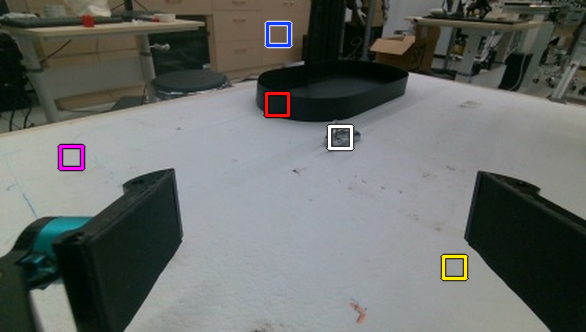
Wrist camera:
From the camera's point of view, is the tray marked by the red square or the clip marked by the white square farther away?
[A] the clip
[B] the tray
B
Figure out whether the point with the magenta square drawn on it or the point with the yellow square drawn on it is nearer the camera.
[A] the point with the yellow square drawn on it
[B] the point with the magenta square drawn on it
A
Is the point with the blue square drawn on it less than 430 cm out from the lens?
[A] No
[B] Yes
B
